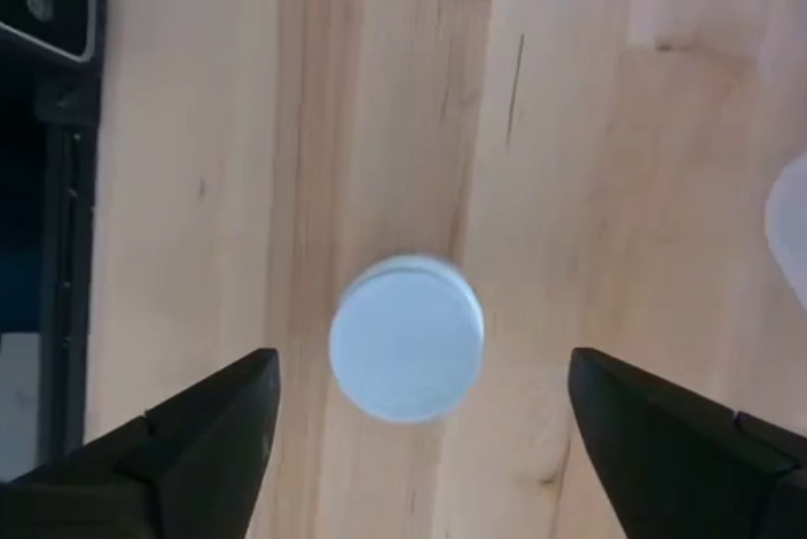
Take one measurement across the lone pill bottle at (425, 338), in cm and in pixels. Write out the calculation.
True size ~ 3.5 cm
Endpoints: (330, 338), (483, 338)
Apparent size = 483 - 330 = 153 px
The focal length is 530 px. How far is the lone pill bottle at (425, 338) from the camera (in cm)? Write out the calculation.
Depth = focal length * true size / apparent size = 530 * 3.5 / 153 = 12.1 cm
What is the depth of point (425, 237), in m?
0.188
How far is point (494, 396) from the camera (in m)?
0.190
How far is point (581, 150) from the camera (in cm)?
18.0
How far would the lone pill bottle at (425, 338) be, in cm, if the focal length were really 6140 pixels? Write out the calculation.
Depth = focal length * true size / apparent size = 6140 * 3.5 / 153 = 140.5 cm
